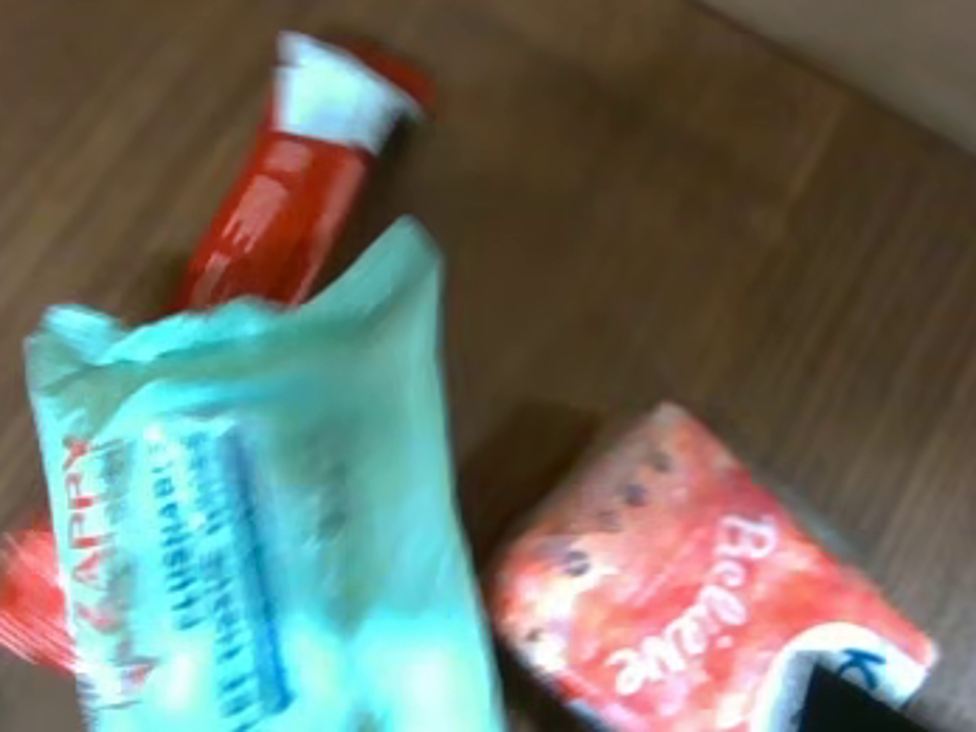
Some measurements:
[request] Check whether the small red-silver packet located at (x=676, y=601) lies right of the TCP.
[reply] yes
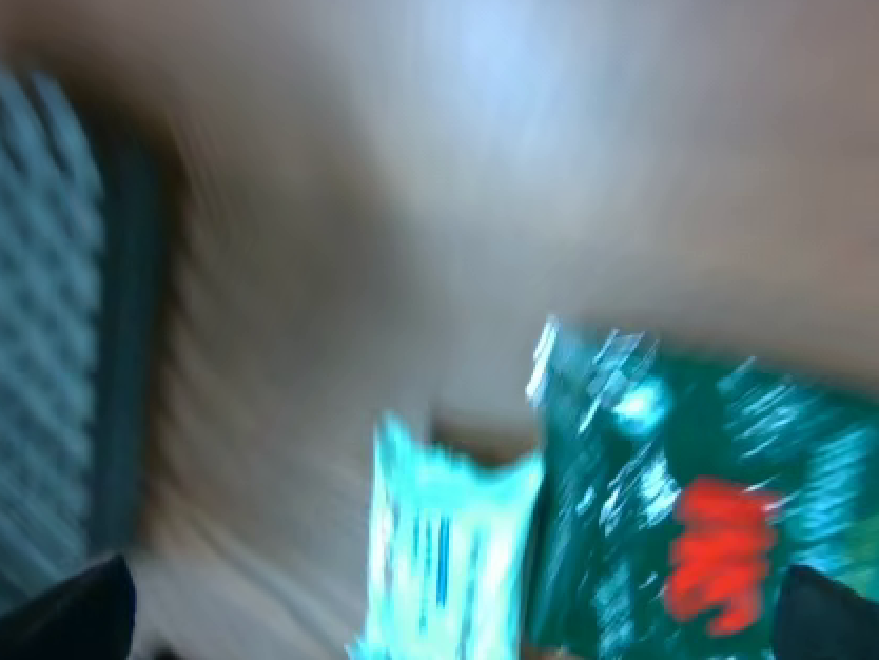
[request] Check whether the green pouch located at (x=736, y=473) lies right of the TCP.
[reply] yes
